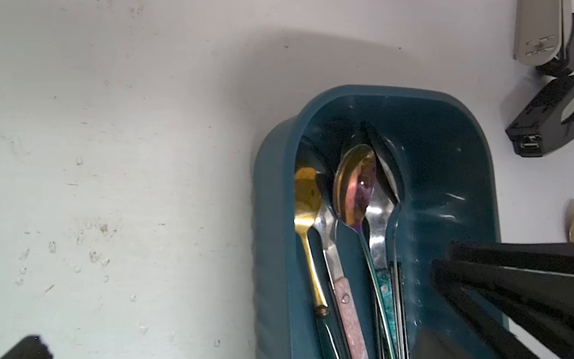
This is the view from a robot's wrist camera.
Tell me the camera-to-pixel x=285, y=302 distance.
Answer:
20.4 centimetres from the camera.
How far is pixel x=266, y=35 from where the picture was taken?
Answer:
Around 26.5 centimetres.
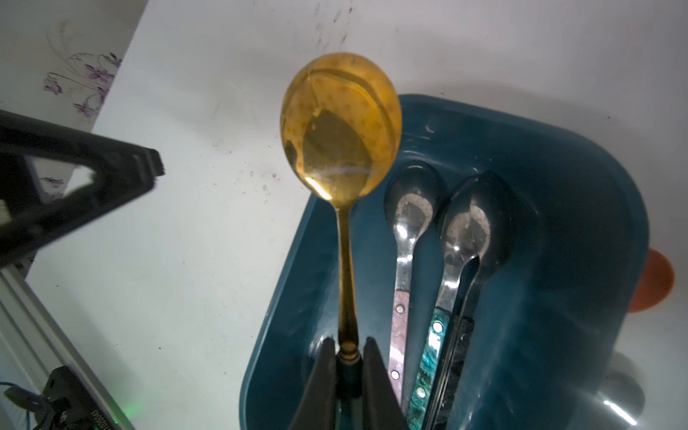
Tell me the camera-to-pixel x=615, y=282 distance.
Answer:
10.9 centimetres from the camera.
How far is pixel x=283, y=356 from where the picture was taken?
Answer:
Around 18.3 centimetres.
